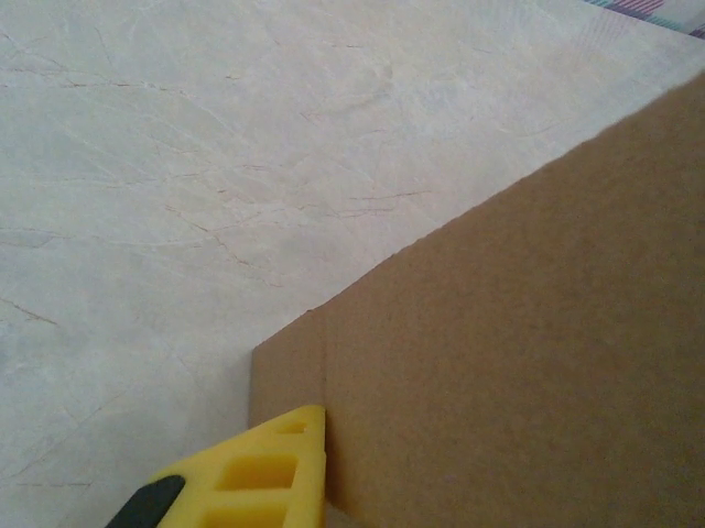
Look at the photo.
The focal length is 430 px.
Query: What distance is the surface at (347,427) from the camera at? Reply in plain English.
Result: The surface at (347,427) is at a depth of 8.0cm.
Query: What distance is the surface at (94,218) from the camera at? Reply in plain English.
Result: The surface at (94,218) is at a depth of 14.2cm.
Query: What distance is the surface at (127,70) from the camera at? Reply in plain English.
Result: The surface at (127,70) is at a depth of 16.7cm.
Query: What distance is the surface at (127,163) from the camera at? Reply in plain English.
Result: The surface at (127,163) is at a depth of 15.4cm.
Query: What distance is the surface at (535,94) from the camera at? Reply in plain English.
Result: The surface at (535,94) is at a depth of 30.3cm.
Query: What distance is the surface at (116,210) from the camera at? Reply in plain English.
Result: The surface at (116,210) is at a depth of 14.6cm.
